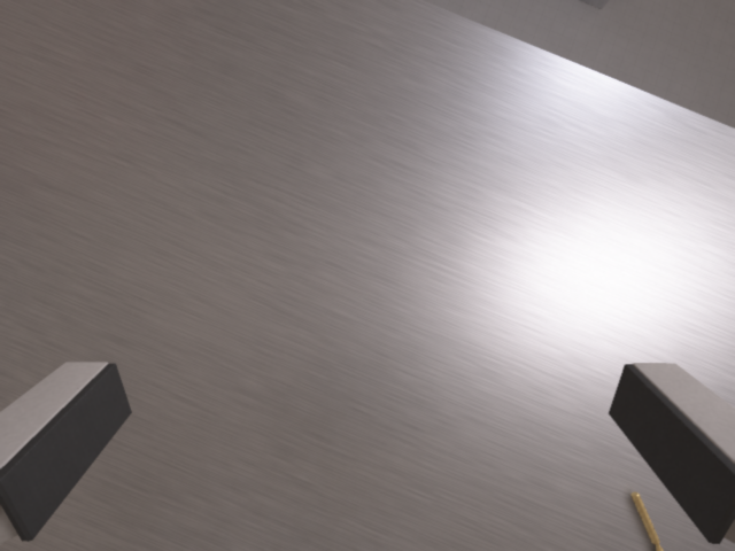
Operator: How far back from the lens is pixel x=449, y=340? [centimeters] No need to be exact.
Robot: Maybe 20 cm.
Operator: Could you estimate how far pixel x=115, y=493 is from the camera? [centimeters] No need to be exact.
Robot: It's roughly 18 cm from the lens.
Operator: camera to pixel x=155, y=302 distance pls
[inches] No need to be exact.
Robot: Somewhere near 8 in.
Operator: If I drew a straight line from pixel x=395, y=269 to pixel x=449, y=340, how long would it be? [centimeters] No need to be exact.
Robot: Just about 5 cm.
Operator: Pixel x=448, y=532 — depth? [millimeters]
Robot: It's roughly 191 mm from the lens.
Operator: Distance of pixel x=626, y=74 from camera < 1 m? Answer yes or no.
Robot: no
